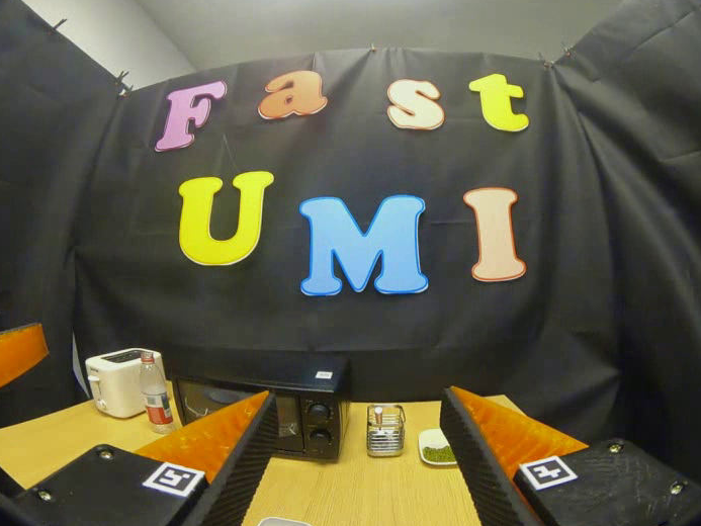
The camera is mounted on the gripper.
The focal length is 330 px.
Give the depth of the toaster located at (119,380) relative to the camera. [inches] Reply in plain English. Somewhere near 22.6 inches.
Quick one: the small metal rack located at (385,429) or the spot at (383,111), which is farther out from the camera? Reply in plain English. The spot at (383,111), I'd say.
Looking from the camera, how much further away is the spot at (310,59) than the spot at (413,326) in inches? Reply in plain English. 5.9 inches more distance.
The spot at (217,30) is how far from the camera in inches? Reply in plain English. The depth is 57.4 inches.
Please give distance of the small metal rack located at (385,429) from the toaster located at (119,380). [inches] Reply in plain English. That's roughly 24.3 inches.
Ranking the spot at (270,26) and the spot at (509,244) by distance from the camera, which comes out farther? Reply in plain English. My answer is the spot at (270,26).
